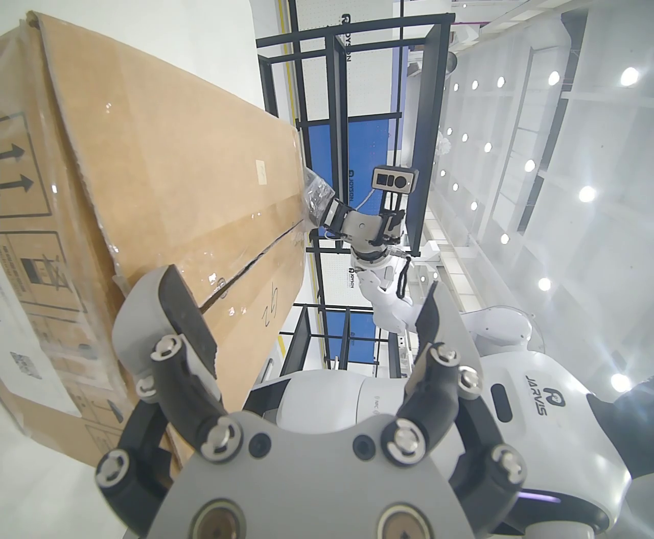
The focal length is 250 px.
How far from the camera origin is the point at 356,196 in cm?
315.4

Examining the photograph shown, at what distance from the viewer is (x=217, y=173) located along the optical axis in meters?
0.159

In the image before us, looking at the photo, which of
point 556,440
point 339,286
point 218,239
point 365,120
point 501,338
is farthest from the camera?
point 339,286

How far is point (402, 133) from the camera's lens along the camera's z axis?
2.686m

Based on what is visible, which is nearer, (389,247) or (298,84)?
(389,247)

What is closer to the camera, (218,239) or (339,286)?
(218,239)

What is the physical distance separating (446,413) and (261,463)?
4.8cm

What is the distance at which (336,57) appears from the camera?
803 millimetres

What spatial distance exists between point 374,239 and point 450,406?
30.4 cm

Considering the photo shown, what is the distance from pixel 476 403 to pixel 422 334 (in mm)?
30

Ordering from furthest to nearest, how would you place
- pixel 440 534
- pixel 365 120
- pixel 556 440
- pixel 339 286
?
pixel 339 286 > pixel 365 120 > pixel 556 440 > pixel 440 534

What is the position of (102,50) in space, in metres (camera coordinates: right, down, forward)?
(-0.076, -0.081, 0.079)

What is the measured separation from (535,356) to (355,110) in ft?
9.433

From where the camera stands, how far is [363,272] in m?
0.510

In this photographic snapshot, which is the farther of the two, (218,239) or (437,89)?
(437,89)

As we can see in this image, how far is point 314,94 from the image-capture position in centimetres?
262.4

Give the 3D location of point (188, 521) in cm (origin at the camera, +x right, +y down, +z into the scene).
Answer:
(-2.3, 4.7, 4.2)

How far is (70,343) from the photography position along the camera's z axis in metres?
0.097

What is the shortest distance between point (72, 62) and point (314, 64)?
3.183m

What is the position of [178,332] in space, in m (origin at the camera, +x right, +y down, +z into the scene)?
(-0.046, 0.020, 0.083)

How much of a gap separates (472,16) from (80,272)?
604.3cm

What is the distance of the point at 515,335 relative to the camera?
21.55 inches

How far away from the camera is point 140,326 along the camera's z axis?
7.9 centimetres
